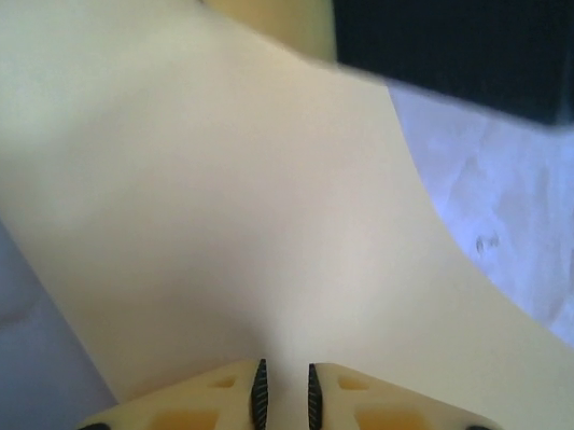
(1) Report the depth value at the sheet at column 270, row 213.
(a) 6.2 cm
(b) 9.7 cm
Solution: (b)
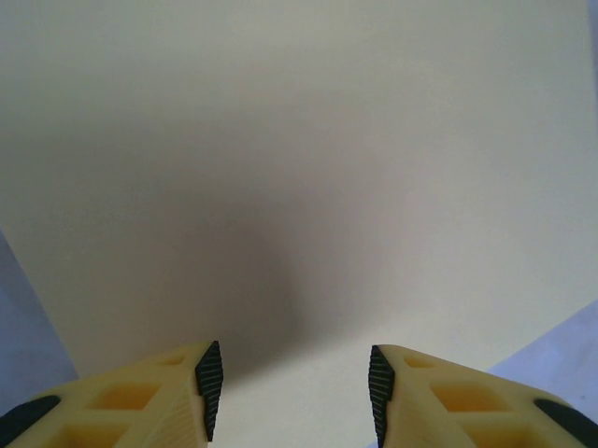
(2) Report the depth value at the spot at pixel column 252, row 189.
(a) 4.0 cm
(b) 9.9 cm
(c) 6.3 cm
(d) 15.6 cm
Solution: (b)
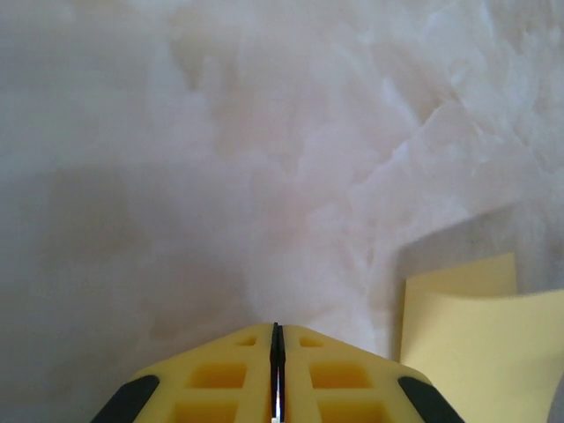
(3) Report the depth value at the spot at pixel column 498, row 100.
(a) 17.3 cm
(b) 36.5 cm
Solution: (a)
